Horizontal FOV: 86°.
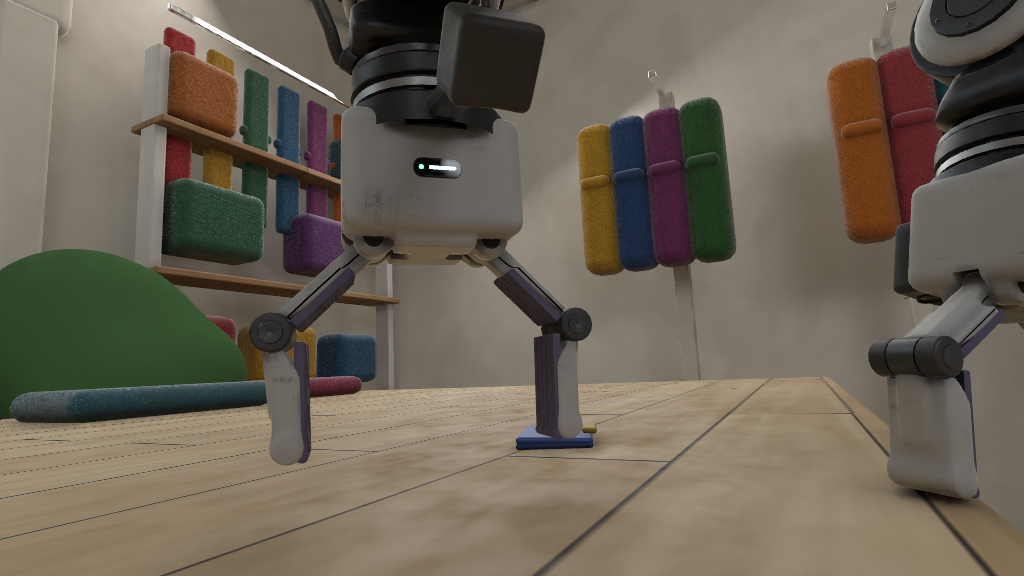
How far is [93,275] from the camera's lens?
1278 millimetres

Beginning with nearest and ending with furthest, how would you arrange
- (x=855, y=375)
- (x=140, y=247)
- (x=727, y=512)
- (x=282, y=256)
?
(x=727, y=512) → (x=140, y=247) → (x=855, y=375) → (x=282, y=256)

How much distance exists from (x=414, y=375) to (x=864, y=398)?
8.291ft

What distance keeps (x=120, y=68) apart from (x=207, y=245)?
908 millimetres

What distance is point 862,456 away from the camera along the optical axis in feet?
0.918

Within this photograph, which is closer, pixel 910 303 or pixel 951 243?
pixel 951 243

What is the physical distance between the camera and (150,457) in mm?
406

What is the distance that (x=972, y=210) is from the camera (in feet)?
0.732

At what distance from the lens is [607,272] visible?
2.531 m

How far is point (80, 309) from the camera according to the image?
3.953ft

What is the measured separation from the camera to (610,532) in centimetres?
17.5

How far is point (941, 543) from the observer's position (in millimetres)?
151

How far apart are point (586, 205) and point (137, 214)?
1855 mm

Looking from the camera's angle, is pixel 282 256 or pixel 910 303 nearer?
pixel 910 303

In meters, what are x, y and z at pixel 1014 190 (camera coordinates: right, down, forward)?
(0.192, -0.037, 0.210)

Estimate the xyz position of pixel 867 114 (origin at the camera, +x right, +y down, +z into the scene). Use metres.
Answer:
(1.337, -0.653, 2.071)

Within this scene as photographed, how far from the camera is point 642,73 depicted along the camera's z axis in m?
3.141

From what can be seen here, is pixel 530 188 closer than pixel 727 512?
No

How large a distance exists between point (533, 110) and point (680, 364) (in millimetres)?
1778

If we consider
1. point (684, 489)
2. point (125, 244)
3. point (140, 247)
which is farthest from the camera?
point (125, 244)

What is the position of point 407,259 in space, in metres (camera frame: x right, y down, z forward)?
(-0.045, -0.012, 0.240)

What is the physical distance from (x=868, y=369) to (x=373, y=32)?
286.4 centimetres

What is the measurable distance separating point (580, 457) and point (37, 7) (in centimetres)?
270.7
